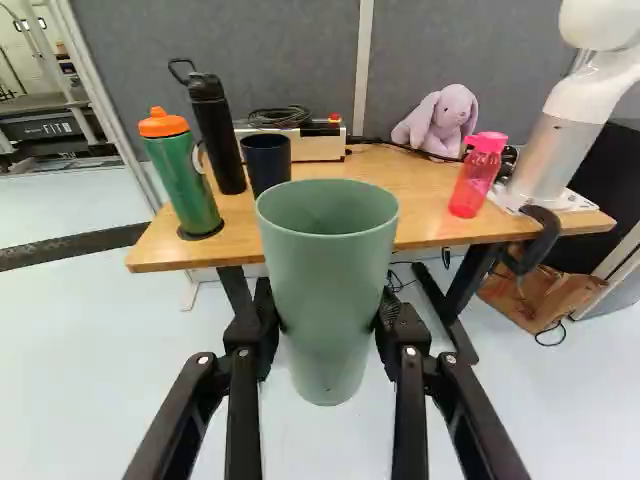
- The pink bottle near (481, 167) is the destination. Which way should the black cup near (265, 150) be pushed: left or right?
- right
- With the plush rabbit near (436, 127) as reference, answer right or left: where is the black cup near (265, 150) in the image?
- left
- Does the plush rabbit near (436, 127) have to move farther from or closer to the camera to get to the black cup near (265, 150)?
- closer
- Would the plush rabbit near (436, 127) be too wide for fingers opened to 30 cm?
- no
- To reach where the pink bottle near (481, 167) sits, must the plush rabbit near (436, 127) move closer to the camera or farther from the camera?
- closer
